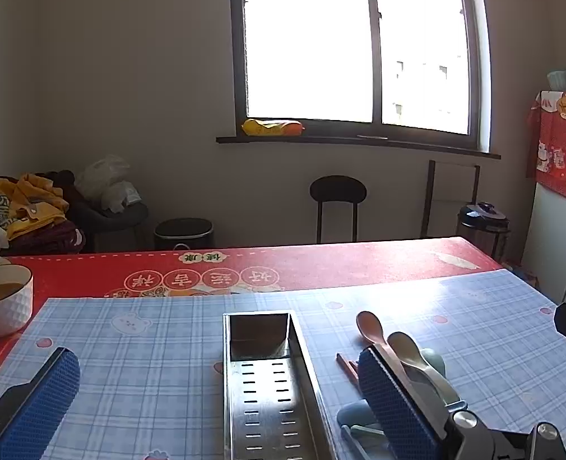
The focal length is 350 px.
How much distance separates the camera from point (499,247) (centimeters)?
Around 136.3 cm

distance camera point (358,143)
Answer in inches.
Around 59.2 in

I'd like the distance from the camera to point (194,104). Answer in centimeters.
Around 130.8 cm

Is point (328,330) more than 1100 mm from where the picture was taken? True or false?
False

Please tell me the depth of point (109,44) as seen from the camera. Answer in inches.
Around 45.1 in

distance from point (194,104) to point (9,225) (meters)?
Around 0.856 m

